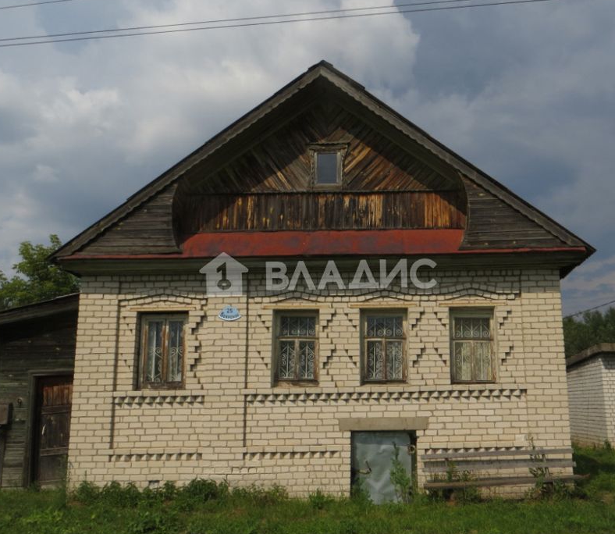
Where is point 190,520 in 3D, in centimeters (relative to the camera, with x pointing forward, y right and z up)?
(754, -157, -341)

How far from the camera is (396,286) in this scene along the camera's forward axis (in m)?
9.22

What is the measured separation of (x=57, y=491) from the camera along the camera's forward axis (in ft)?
29.4

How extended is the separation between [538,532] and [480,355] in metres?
3.00

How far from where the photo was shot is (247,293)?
931 cm

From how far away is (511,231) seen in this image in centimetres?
914

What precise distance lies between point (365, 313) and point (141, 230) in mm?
4007

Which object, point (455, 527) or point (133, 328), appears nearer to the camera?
point (455, 527)

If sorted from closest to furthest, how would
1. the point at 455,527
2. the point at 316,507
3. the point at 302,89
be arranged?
the point at 455,527, the point at 316,507, the point at 302,89

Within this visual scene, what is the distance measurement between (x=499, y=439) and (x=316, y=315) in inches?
136

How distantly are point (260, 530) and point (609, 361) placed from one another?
472 inches

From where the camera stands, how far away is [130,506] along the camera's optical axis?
834cm

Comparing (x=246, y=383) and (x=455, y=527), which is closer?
(x=455, y=527)

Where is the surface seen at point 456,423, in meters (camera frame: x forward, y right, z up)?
(8.74, 2.33, -2.44)

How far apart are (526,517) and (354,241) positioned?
4732 millimetres

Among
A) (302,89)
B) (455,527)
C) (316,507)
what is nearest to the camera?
(455,527)

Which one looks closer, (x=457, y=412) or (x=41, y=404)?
(x=457, y=412)

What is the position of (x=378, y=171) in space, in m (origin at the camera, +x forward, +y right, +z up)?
(10.03, 1.25, 1.69)

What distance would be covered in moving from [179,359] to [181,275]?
4.54 ft

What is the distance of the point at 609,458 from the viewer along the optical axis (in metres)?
12.7

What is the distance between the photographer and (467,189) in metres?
9.41

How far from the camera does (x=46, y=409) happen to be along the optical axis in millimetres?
10449

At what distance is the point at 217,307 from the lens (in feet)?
30.5
